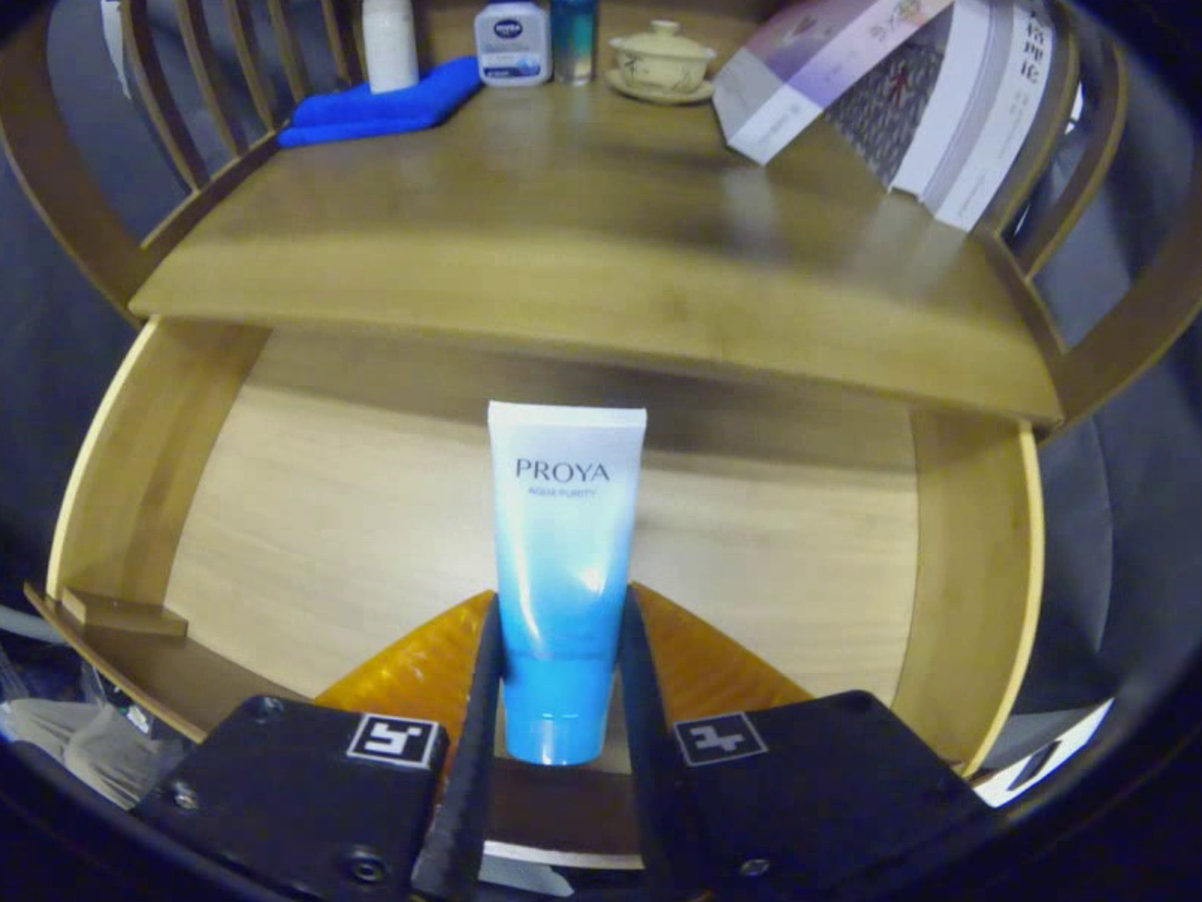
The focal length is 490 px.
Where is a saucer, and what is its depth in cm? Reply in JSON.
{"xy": [637, 93], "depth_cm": 28.9}
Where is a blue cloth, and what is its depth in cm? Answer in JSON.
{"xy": [346, 115], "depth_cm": 26.3}
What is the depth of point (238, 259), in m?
0.214
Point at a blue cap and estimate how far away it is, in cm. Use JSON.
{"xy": [550, 687], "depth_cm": 11.3}
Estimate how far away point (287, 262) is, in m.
0.210
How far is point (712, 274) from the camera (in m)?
0.201
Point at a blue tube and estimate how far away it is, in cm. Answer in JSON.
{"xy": [564, 448], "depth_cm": 12.3}
